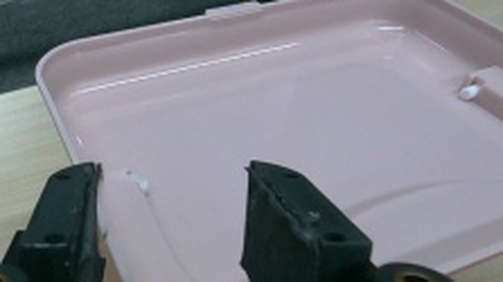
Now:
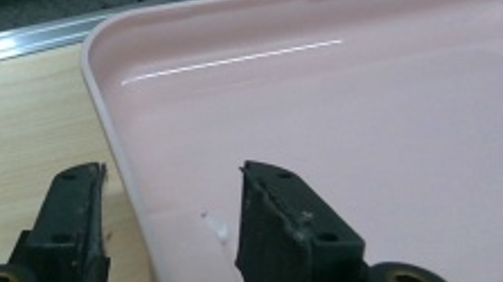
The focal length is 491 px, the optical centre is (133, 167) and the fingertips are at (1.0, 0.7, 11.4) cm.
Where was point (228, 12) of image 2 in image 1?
[151, 38]
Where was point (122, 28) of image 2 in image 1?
[67, 54]
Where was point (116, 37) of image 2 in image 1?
[63, 61]
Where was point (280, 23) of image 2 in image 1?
[194, 44]
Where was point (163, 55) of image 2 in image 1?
[104, 73]
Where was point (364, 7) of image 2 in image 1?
[259, 31]
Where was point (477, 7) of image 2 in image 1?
[345, 28]
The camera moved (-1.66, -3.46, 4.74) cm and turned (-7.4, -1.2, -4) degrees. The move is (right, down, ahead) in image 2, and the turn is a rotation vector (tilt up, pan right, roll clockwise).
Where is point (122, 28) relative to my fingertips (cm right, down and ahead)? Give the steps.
Match in image 1: (67, 54)
Lens distortion: small
Corrected for the turn = (67, 54) rotated by (7.4, 1.2, 4) degrees = (86, -19)
Parallax in y = -19 - 28 = -47 px
Pixels from centre = -19 - 167 = -186 px
Depth = (focal length * move down - pixels from centre * move ahead) / parallax = (491 * (-3.46) - (-186) * 4.74) / (-47) = (-1698.86 - (-881.64)) / (-47) = -817.22 / (-47) = 17.4 cm
Right of the camera = (x - centre x) * depth / focal length = (122 - 133) * 17.4 / 491 = -0.4 cm
Down from the camera = (y - centre y) * depth / focal length = (28 - 167) * 17.4 / 491 = -4.9 cm
From the fingertips = (right, down, depth) - fingertips = (-0.4, -4.9, 17.4) - (1.0, 0.7, 11.4) = (-1.4, -5.6, 6.0) cm
If I closed now, would that point be between the fingertips? no
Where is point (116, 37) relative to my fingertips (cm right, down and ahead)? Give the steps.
Match in image 1: (63, 61)
Lens distortion: small
Corrected for the turn = (63, 61) rotated by (7.4, 1.2, 4) degrees = (81, -12)
Parallax in y = -12 - 37 = -49 px
Pixels from centre = -12 - 167 = -179 px
Depth = (focal length * move down - pixels from centre * move ahead) / parallax = (491 * (-3.46) - (-179) * 4.74) / (-49) = (-1698.86 - (-848.46)) / (-49) = -850.4 / (-49) = 17.4 cm
Right of the camera = (x - centre x) * depth / focal length = (116 - 133) * 17.4 / 491 = -0.6 cm
Down from the camera = (y - centre y) * depth / focal length = (37 - 167) * 17.4 / 491 = -4.6 cm
From the fingertips = (right, down, depth) - fingertips = (-0.6, -4.6, 17.4) - (1.0, 0.7, 11.4) = (-1.6, -5.3, 6.0) cm
If I closed now, would that point be between the fingertips? no
